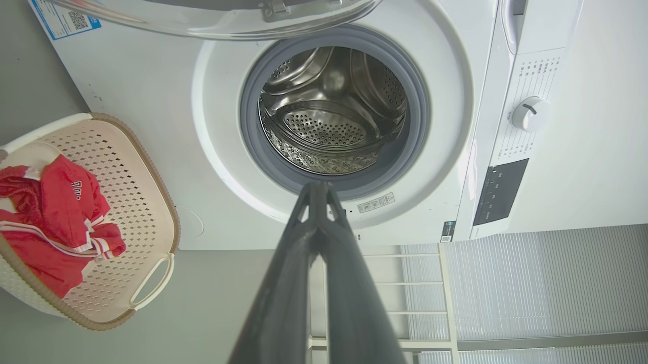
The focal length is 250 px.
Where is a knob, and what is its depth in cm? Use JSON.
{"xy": [532, 110], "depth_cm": 39.6}
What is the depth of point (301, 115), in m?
0.833
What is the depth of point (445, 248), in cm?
175.0
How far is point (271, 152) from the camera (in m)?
0.525
